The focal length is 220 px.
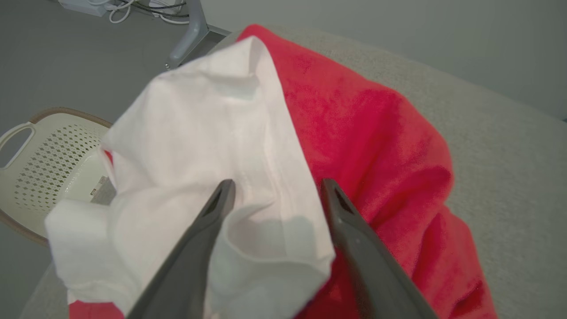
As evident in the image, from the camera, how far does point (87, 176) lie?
0.523 meters

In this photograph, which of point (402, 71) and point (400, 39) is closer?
point (402, 71)

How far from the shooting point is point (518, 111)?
221 millimetres

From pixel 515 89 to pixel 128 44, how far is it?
3.707ft

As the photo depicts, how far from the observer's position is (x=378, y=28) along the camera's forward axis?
42.2 centimetres

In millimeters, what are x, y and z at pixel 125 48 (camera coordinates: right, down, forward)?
(-571, -438, 750)

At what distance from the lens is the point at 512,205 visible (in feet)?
0.551

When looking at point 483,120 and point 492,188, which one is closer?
point 492,188

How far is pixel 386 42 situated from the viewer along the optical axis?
1.445 feet

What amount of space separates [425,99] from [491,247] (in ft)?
0.464

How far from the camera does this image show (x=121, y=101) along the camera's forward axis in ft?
2.213

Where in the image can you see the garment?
[363, 133]

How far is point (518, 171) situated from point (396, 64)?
0.509 feet

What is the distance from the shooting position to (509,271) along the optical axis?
0.478 feet

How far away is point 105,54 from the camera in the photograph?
2.428 feet

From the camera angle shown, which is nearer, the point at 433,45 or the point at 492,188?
the point at 492,188

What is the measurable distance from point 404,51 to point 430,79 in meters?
0.276

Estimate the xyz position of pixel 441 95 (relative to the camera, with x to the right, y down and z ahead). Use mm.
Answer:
(163, -77, 218)
